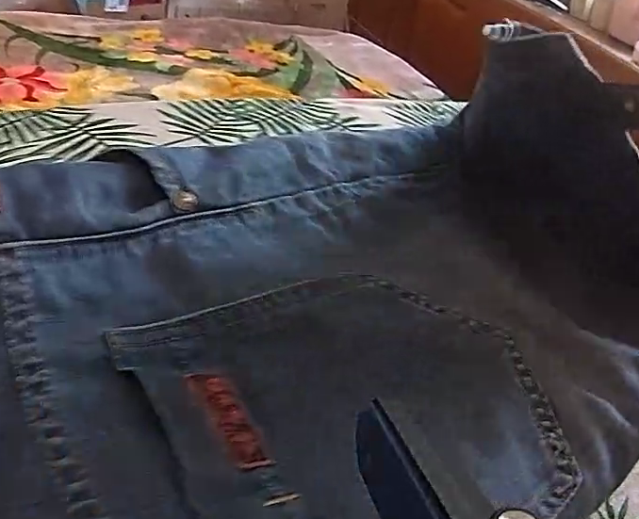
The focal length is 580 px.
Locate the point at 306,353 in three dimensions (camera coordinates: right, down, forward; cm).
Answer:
(-0.4, 3.6, 22.4)

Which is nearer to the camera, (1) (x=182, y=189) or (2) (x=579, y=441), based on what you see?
(2) (x=579, y=441)

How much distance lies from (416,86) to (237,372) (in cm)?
120.5

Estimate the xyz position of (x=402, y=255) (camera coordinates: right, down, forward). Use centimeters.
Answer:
(4.2, -0.2, 29.2)

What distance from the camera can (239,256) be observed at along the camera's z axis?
0.253 m

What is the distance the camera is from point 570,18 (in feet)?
5.092

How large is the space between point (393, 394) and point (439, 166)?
191mm

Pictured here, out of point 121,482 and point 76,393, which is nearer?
point 121,482

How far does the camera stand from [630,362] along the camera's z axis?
25.6cm

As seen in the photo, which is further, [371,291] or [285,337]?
[371,291]

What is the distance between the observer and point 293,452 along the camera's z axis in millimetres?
186

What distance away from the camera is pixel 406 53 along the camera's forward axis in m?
1.986

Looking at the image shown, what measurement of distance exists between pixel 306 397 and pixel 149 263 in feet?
0.280

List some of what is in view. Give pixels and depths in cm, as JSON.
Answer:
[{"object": "bed", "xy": [92, 117], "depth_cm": 37.8}, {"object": "pants", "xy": [236, 344], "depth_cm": 21.8}]

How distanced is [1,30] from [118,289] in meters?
1.142

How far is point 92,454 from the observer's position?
0.541ft

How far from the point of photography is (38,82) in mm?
967

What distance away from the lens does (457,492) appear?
85 millimetres
